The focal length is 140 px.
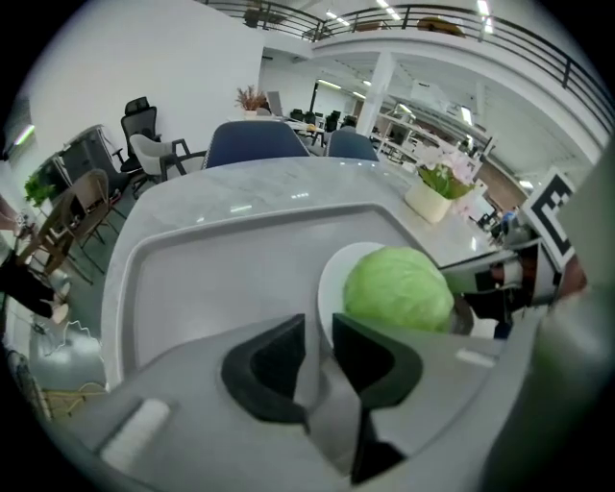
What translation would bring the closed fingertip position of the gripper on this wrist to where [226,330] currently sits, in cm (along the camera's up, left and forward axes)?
(-2.3, 8.6, -0.4)

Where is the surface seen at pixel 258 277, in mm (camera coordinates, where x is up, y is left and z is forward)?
(-35, 59, 145)

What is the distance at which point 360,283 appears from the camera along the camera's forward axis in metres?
0.117

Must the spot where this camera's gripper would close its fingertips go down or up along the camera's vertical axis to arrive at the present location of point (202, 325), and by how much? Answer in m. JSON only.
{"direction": "down", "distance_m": 0.020}

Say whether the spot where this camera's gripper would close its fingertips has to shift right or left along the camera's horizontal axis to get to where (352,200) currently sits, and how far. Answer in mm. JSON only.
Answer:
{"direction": "right", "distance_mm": 77}

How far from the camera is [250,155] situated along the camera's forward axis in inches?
16.04

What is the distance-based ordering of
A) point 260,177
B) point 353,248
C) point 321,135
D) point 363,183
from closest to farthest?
point 353,248 < point 260,177 < point 363,183 < point 321,135

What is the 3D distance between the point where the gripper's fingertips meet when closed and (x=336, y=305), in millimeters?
26

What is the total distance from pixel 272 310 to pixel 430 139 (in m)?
3.105

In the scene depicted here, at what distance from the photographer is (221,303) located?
11.9 centimetres

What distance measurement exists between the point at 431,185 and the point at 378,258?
0.349 meters

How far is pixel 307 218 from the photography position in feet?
0.694

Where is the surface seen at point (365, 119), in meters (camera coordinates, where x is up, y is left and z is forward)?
(2.370, -0.970, 2.166)

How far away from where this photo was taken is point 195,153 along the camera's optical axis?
6.170 feet

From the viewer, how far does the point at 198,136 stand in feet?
5.508

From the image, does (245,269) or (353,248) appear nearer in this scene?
(245,269)

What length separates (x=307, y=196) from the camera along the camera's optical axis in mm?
284

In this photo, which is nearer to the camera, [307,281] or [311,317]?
[311,317]

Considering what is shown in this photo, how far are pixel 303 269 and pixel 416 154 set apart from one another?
109.67 inches

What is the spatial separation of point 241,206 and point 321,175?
0.234m

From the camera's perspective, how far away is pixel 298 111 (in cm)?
405.6

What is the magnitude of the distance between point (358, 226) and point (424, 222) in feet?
0.823

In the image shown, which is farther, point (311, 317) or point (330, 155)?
point (330, 155)

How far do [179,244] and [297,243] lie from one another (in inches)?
5.90

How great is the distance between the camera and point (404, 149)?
2007mm

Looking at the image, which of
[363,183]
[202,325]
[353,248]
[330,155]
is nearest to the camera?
[202,325]

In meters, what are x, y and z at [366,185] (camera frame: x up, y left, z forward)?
(0.169, -0.151, 0.390)
